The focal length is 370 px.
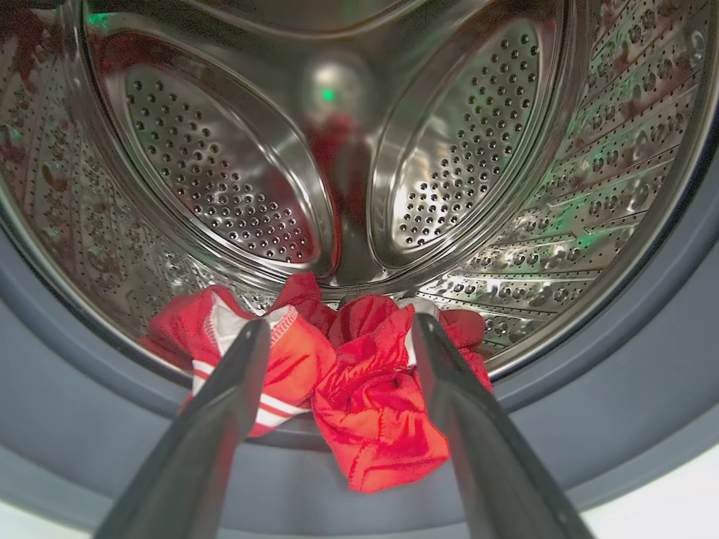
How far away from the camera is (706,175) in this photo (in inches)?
5.96

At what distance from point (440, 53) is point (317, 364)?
1.015 ft

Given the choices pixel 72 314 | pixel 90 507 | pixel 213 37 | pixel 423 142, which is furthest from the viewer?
pixel 423 142

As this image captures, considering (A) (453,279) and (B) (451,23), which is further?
(A) (453,279)

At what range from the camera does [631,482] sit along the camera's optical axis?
15.7 cm

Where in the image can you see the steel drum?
(209, 172)

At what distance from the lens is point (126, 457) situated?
14.7cm

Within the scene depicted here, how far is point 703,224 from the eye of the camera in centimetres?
15.1

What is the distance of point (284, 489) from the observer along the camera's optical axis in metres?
0.174

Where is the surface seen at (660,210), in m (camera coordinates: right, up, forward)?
(0.144, 0.028, 0.173)

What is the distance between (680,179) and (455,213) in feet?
0.935

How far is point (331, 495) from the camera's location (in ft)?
0.579

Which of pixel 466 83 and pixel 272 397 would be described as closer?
pixel 272 397

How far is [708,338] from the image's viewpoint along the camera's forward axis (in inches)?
5.52

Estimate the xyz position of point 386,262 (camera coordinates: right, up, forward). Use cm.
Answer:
(3.3, 0.9, 46.6)

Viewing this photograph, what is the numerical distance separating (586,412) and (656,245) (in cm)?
8.7

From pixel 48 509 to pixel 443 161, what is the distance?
0.407 metres

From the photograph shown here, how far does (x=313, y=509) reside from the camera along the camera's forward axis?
17.1 cm
